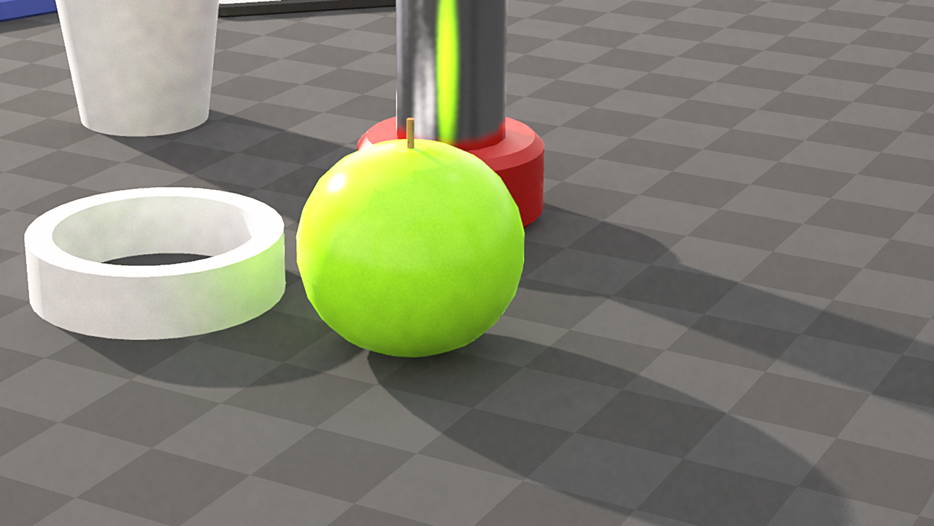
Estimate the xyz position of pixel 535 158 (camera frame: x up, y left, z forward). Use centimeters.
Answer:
(4.2, -2.8, 75.8)

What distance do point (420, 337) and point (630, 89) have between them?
0.374 meters

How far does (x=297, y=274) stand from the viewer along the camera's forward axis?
2.368ft

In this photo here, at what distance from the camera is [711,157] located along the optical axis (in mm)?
861

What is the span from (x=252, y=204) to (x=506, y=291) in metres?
0.137

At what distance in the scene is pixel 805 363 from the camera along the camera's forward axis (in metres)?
0.648

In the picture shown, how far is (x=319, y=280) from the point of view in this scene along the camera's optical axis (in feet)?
2.051

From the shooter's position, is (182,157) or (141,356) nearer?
(141,356)

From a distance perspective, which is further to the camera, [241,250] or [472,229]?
[241,250]

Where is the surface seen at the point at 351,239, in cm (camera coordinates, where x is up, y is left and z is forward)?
(0.8, 3.8, 61.3)

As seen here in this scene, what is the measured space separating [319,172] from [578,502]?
0.320 m

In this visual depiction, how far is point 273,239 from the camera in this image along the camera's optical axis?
0.688m

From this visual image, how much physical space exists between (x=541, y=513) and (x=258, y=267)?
0.178 m

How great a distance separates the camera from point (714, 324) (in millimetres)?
679

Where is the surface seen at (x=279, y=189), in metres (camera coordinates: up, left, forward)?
(0.032, 0.081, 0.815)

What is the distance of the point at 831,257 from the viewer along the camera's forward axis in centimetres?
74.3

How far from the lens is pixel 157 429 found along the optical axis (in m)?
0.597

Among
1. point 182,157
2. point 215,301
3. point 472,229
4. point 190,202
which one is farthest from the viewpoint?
point 182,157

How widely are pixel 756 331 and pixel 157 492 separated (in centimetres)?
23.2

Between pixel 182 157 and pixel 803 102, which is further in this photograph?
pixel 803 102

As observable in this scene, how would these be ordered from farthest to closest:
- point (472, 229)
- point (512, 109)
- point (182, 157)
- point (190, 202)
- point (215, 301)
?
1. point (512, 109)
2. point (182, 157)
3. point (190, 202)
4. point (215, 301)
5. point (472, 229)

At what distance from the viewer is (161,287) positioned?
65.6 centimetres

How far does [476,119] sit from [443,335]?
150 mm
